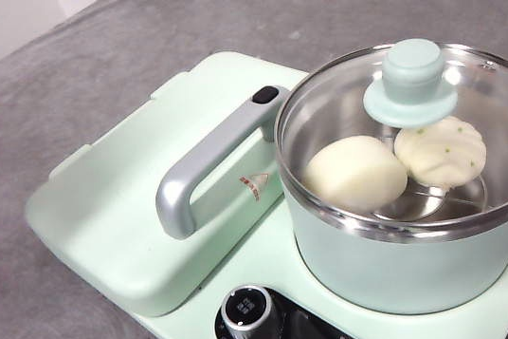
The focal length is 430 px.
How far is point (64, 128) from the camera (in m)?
0.55
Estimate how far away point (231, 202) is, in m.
0.31
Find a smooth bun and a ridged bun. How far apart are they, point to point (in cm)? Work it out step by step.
Smooth bun: at (355, 174), depth ≈ 25.8 cm
Ridged bun: at (441, 151), depth ≈ 26.5 cm
Gap in the image plane ≈ 5.6 cm
Depth gap = 26.5 - 25.8 = 0.7 cm
Straight-line distance = √(gap in the image plane² + depth gap²) = √(5.6² + 0.7²) = 5.6 cm
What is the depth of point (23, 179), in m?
0.50
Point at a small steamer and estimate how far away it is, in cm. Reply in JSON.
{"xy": [418, 257], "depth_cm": 21.9}
